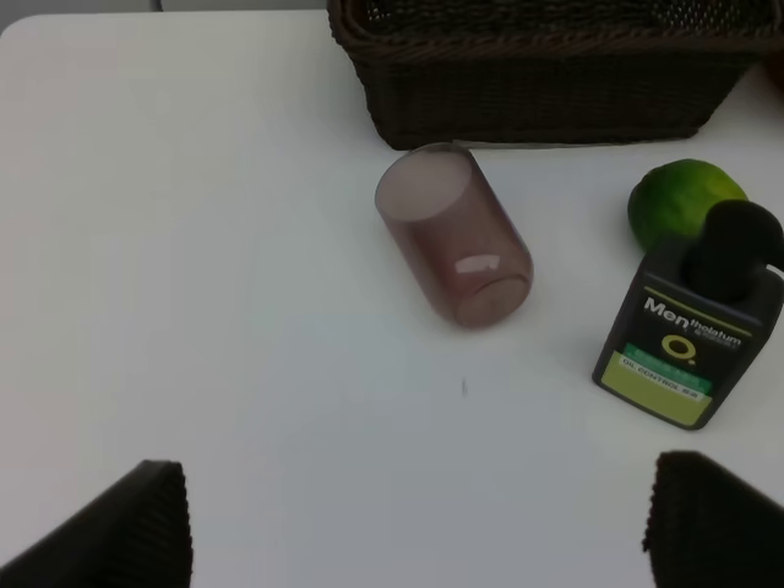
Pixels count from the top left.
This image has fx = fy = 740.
Query: Going straight to the cup from the dark green bottle near (692, 332), does the wrist move toward the image's left or right side?
Result: left
Query: If a sideways scanning beam hits the dark green bottle near (692, 332) after the cup, is it travelling toward the left or right?
Result: right
